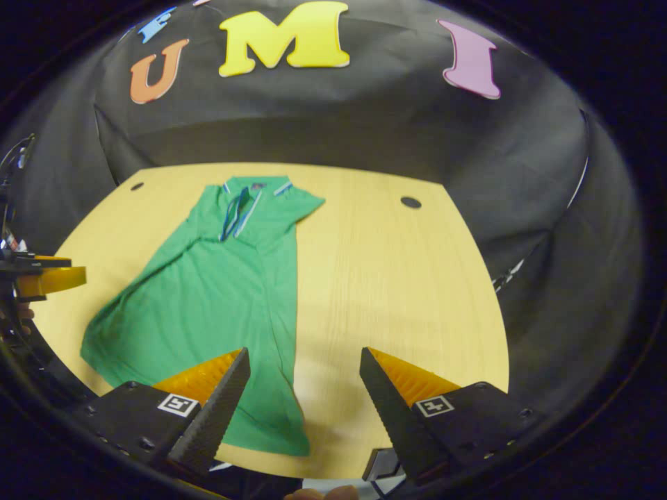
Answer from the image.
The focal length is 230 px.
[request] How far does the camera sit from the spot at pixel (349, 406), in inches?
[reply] 7.7 inches
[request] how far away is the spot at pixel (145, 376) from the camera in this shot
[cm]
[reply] 16.4 centimeters
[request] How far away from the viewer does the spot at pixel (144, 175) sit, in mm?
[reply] 567 millimeters
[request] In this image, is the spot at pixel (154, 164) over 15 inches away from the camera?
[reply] Yes
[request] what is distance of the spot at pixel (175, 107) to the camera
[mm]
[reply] 407 millimeters
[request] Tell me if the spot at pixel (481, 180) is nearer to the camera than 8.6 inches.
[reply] No
